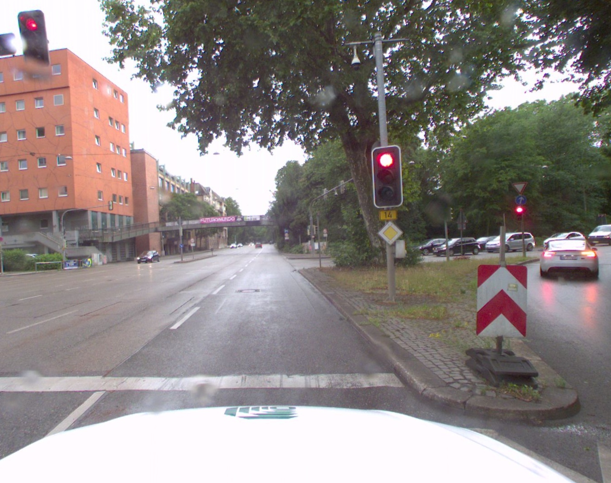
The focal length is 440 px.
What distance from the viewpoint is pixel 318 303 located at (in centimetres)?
1098

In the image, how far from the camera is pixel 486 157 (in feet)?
191

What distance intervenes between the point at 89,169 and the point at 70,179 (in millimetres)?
4539

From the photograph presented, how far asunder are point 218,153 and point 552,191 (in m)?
60.7

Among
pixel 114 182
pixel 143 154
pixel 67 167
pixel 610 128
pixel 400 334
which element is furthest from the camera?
pixel 143 154

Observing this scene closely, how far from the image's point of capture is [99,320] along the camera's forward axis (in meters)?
8.94

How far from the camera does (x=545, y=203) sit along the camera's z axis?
63724 millimetres

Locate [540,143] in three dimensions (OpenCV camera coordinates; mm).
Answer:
(30119, -12713, 61764)

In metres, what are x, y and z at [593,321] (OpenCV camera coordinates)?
(5.35, 1.50, 9.07)

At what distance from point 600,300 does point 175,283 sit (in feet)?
47.8

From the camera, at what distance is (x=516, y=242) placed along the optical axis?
39.5m

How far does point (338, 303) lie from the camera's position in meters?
10.1

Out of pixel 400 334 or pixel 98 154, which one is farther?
pixel 98 154

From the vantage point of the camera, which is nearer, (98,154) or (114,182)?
(98,154)

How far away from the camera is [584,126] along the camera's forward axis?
2371 inches

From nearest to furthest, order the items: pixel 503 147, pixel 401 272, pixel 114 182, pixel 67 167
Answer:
pixel 401 272 < pixel 67 167 < pixel 503 147 < pixel 114 182

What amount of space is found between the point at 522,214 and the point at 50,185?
62728 millimetres

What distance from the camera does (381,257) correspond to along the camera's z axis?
2247 centimetres

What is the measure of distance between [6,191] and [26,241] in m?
8.91

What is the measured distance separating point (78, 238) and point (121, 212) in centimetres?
1291

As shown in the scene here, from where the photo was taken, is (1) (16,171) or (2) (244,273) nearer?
(2) (244,273)

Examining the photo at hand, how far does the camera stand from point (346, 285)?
13.7 meters

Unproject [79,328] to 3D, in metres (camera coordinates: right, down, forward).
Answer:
(-4.35, 1.64, 7.87)
